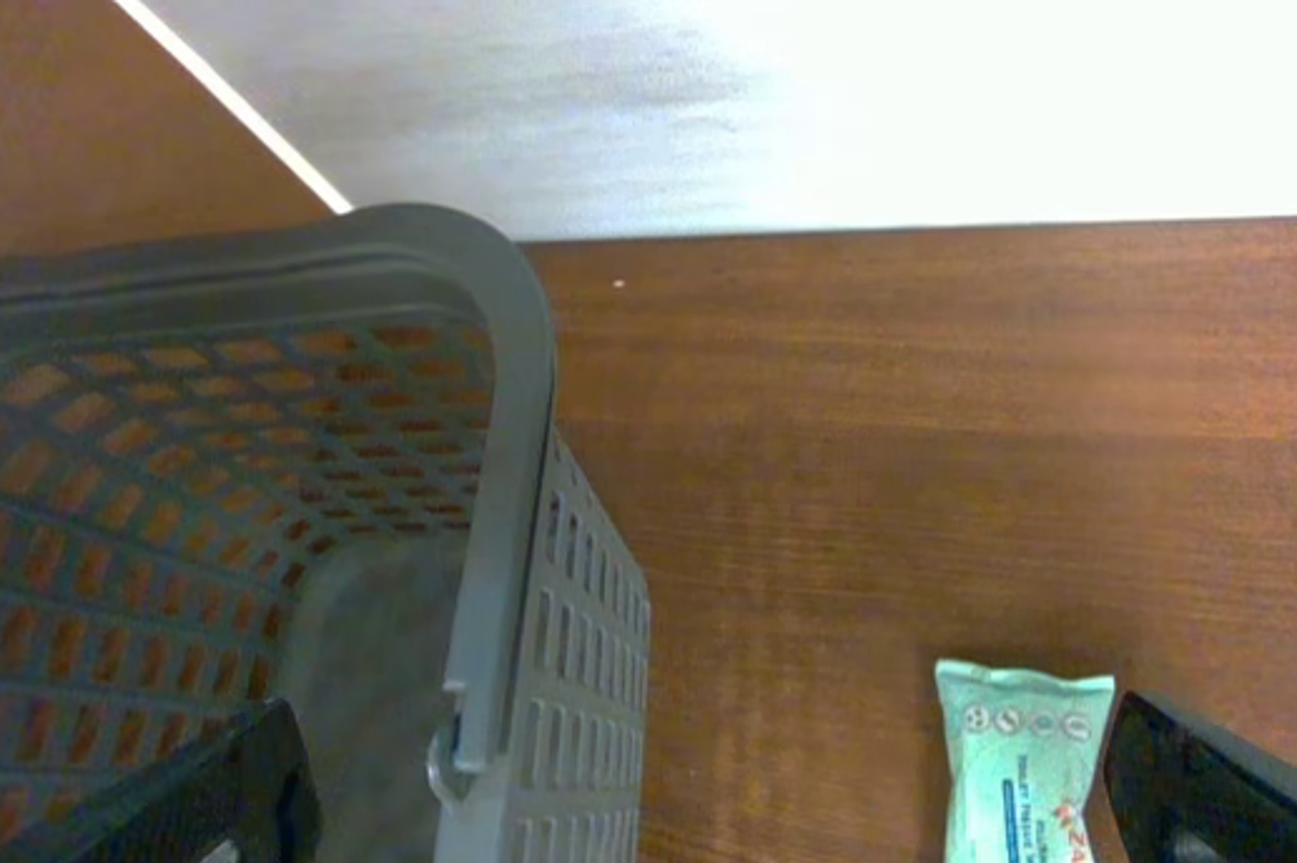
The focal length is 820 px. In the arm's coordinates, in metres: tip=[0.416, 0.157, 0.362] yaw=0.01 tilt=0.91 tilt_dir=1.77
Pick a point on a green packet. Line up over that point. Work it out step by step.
Green packet: at (1024, 716)
Going straight down, the gripper lands at: (876, 808)
Offset right in the picture ≈ 0.076 m
Offset up in the picture ≈ 0.041 m
Picture right, in the arm's axes = (cos(yaw), sin(yaw)) = (cos(0.01), sin(0.01)) = (1.000, 0.010)
Picture up, in the arm's axes = (-sin(yaw), cos(yaw)) = (-0.010, 1.000)
Move = offset right × picture right + offset up × picture up = 0.076 × (1.000, 0.010) + 0.041 × (-0.010, 1.000) = (0.076, 0.042) m
Goal = tip + move = (0.416, 0.157) + (0.076, 0.042) = (0.492, 0.199) m
Length of the move = √(0.076² + 0.042²) = 0.087 m
Lined up to begin with (within 0.02 m)? 0.087 ≥ 0.02, so no
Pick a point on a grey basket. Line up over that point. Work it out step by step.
Grey basket: at (249, 497)
Going straight down, the gripper lands at: (876, 808)
Offset right in the picture ≈ -0.331 m
Offset up in the picture ≈ 0.157 m
Picture right, in the arm's axes = (cos(yaw), sin(yaw)) = (cos(0.01), sin(0.01)) = (1.000, 0.010)
Picture up, in the arm's axes = (-sin(yaw), cos(yaw)) = (-0.010, 1.000)
Move = offset right × picture right + offset up × picture up = -0.331 × (1.000, 0.010) + 0.157 × (-0.010, 1.000) = (-0.333, 0.154) m
Goal = tip + move = (0.416, 0.157) + (-0.333, 0.154) = (0.083, 0.311) m
Length of the move = √((-0.333)² + 0.154²) = 0.367 m
Lined up to begin with (within 0.02 m)? 0.367 ≥ 0.02, so no
